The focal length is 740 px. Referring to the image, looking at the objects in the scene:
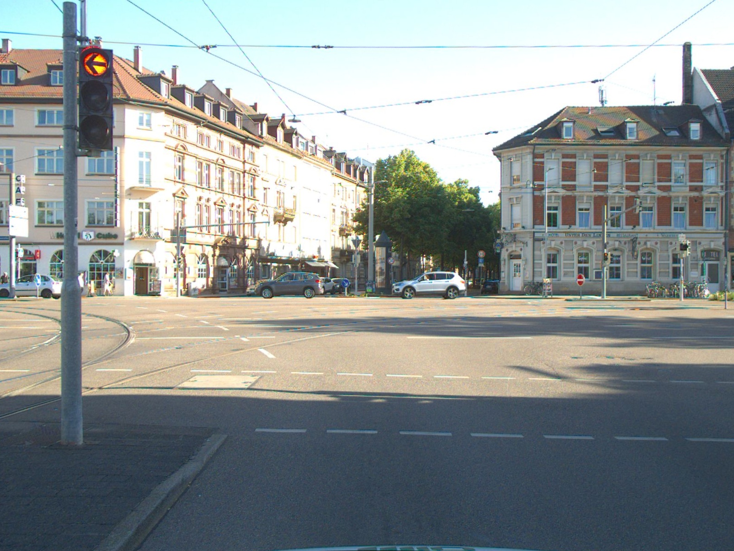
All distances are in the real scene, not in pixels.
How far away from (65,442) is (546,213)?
199 feet

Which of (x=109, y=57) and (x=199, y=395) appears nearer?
(x=109, y=57)

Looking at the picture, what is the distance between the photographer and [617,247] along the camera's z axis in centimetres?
5780

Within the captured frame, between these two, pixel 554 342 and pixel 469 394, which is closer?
pixel 469 394

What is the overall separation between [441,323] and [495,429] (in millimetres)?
13435

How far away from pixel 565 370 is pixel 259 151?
222 feet

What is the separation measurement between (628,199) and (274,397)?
54122 mm

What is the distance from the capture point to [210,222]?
2641 inches

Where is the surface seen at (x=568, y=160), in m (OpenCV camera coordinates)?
(15.72, -8.55, 57.67)

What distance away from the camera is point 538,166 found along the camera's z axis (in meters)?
57.7

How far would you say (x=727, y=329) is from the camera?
64.1 feet

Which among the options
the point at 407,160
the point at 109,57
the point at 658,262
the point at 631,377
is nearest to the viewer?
the point at 109,57

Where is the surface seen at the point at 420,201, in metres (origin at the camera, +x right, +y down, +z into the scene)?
(4.94, -6.43, 67.93)

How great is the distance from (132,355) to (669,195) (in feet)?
175

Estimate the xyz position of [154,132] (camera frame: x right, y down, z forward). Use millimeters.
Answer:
(-16728, -10726, 58521)

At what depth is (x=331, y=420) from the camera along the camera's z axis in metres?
7.55

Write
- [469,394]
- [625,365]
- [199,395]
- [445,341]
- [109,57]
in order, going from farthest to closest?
[445,341], [625,365], [469,394], [199,395], [109,57]

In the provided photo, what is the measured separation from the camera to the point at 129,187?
57316mm

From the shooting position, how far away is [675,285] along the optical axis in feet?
172

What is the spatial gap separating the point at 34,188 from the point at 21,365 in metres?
50.9

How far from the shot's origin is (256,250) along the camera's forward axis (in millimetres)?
75679

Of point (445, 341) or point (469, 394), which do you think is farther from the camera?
point (445, 341)

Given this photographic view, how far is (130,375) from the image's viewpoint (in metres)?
10.4
